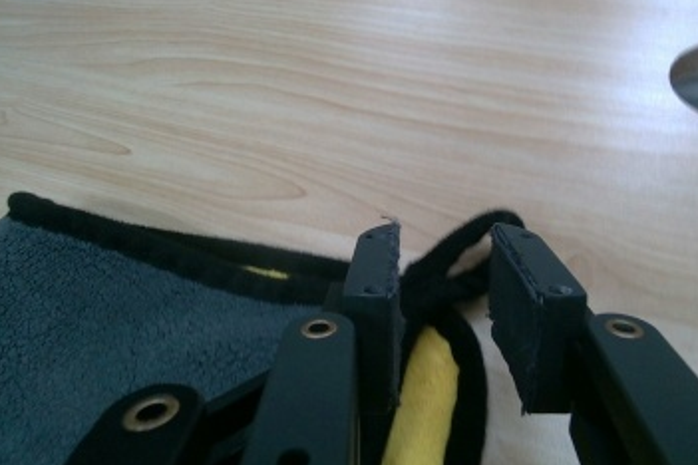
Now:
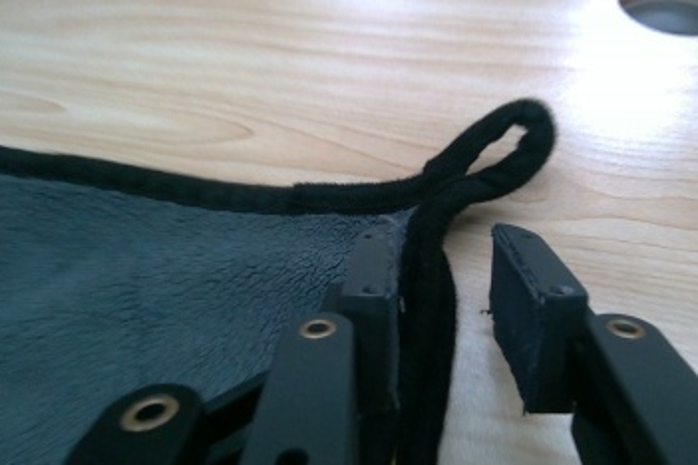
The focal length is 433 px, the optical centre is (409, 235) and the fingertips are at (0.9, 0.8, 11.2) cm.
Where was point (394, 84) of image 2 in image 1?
[443, 153]
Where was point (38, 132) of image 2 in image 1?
[106, 174]
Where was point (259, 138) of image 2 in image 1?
[311, 199]
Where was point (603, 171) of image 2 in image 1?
[646, 265]
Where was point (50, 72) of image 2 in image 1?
[119, 113]
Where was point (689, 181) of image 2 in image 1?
out of view
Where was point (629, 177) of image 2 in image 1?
[672, 274]
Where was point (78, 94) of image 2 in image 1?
[143, 138]
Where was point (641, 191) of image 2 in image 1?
[683, 290]
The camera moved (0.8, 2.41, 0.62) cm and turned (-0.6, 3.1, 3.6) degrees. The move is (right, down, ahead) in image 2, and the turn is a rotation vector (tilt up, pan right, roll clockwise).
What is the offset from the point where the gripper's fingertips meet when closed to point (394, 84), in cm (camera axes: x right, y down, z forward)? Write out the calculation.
In image 1: (443, 153)
Lens distortion: small
Corrected for the turn = (443, 153) rotated by (0.6, -3.1, -3.6) degrees = (414, 147)
Disparity in y = 147 - 84 = 63 px
Pixels from centre = 147 - 235 = -88 px
Depth = (focal length × move down - pixels from centre × move ahead) / disparity = (433 × 2.41 - (-88) × 0.62) / 63 = (1043.53 - (-54.56)) / 63 = 1098.09 / 63 = 17.4 cm
Right of the camera = (x - centre x) × depth / focal length = (394 - 409) × 17.4 / 433 = -0.6 cm
Down from the camera = (y - centre y) × depth / focal length = (84 - 235) × 17.4 / 433 = -6.1 cm
Offset = (right, down, depth) - fingertips = (-0.6, -6.1, 17.4) - (0.9, 0.8, 11.2) = (-1.5, -6.9, 6.2) cm
Would closing now pinch that exact spot? no
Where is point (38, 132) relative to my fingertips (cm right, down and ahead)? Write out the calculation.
In image 1: (106, 174)
Lens distortion: small
Corrected for the turn = (106, 174) rotated by (0.6, -3.1, -3.6) degrees = (66, 187)
Disparity in y = 187 - 132 = 55 px
Pixels from centre = 187 - 235 = -48 px
Depth = (focal length × move down - pixels from centre × move ahead) / disparity = (433 × 2.41 - (-48) × 0.62) / 55 = (1043.53 - (-29.76)) / 55 = 1073.29 / 55 = 19.5 cm
Right of the camera ≈ -16.9 cm
Down from the camera ≈ -4.7 cm
Offset = (right, down, depth) - fingertips = (-16.9, -4.7, 19.5) - (0.9, 0.8, 11.2) = (-17.8, -5.5, 8.3) cm
Would closing now pinch that exact spot? no
